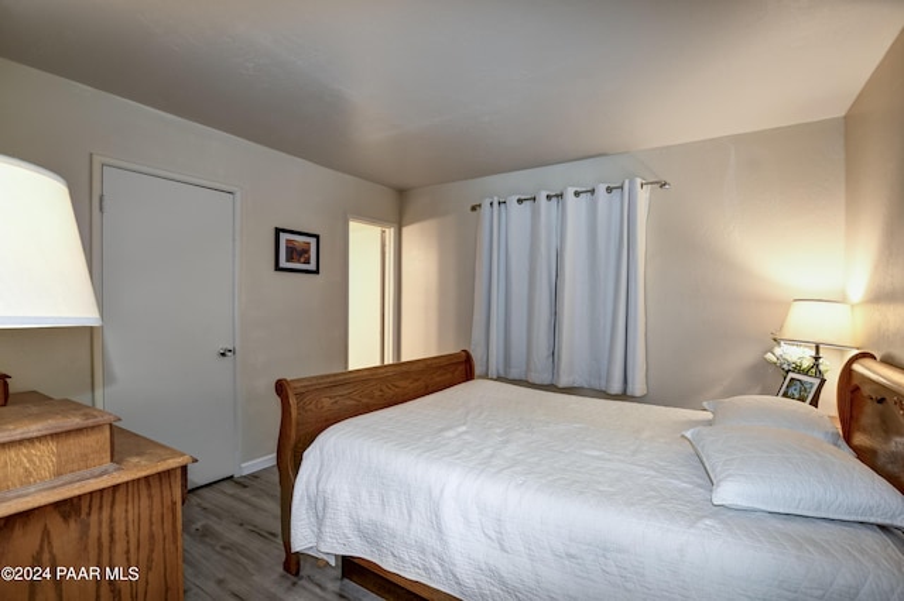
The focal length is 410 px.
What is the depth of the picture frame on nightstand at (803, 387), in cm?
221.3
